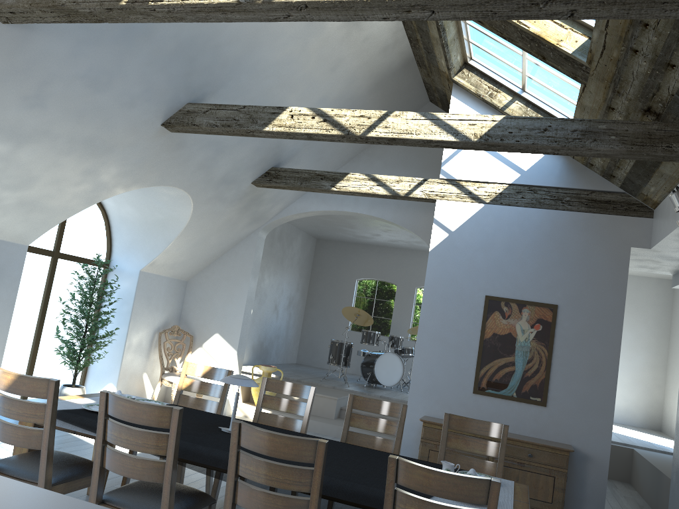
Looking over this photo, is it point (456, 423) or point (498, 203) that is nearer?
point (456, 423)

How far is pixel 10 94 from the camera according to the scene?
433 cm

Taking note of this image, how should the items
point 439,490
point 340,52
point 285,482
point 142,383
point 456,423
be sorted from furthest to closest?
1. point 142,383
2. point 340,52
3. point 456,423
4. point 285,482
5. point 439,490

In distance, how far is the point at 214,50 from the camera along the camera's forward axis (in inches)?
200

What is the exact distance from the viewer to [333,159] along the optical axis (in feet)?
26.6

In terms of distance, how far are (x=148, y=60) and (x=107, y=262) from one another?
10.7 feet

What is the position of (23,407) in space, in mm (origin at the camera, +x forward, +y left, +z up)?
(3071, 1650, -798)

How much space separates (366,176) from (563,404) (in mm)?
3284

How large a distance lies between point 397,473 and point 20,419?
200 cm

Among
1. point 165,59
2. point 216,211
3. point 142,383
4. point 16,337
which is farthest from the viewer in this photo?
point 142,383

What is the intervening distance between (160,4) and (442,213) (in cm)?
409

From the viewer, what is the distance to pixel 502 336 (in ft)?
20.4

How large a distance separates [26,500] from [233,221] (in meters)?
6.45

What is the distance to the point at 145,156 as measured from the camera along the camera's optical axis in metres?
5.80

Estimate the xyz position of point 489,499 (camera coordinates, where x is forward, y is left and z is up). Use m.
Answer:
(2.36, -0.60, -0.98)

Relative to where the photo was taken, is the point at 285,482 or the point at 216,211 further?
the point at 216,211

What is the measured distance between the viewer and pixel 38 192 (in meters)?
5.40

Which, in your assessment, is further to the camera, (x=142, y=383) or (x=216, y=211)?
(x=142, y=383)

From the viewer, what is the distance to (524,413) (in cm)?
602

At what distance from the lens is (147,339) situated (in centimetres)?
808

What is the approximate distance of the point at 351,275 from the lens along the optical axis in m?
13.5

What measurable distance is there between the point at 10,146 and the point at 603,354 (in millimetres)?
5745

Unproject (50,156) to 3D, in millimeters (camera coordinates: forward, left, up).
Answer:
(5084, 2502, 851)
